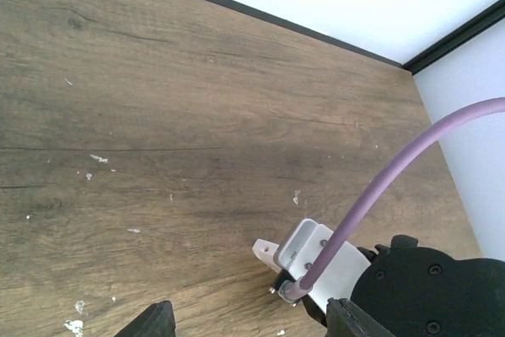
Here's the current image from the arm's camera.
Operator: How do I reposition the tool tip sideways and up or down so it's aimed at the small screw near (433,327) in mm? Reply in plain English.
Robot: Move the gripper 75 mm to the right and 32 mm down.
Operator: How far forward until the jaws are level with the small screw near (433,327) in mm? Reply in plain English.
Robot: About 28 mm.
